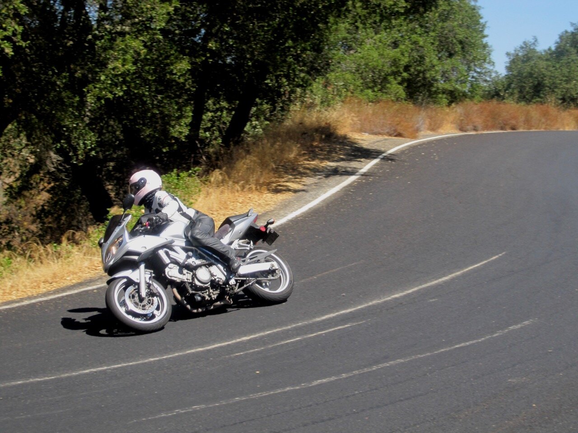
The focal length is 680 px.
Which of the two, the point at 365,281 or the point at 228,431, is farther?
the point at 365,281

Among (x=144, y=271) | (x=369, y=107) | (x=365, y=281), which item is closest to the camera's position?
(x=144, y=271)

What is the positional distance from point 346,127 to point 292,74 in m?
3.16

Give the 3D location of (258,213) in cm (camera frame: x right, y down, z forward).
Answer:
(-56, -6, 1263)

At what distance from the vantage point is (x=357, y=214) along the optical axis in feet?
40.5

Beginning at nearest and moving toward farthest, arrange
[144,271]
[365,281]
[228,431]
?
1. [228,431]
2. [144,271]
3. [365,281]

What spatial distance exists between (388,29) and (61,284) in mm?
13126

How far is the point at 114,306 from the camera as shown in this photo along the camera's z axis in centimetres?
681

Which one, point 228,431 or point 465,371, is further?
point 465,371

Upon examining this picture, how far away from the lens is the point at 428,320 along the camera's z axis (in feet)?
23.5

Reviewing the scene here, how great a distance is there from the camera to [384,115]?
22094mm

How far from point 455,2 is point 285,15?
23.0 m

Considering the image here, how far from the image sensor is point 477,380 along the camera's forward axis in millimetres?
5629

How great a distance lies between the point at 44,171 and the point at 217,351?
14.4 m

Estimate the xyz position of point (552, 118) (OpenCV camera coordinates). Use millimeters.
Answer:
(11790, -4382, 30406)

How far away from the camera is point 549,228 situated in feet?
36.7

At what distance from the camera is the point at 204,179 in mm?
14586

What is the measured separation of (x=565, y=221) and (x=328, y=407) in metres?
7.98

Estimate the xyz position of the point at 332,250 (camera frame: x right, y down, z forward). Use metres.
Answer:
(0.66, 0.51, 10.22)

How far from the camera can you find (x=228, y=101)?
18.8m

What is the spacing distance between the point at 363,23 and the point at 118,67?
7503mm

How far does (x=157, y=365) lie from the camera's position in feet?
20.2

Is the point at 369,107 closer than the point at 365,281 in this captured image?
No
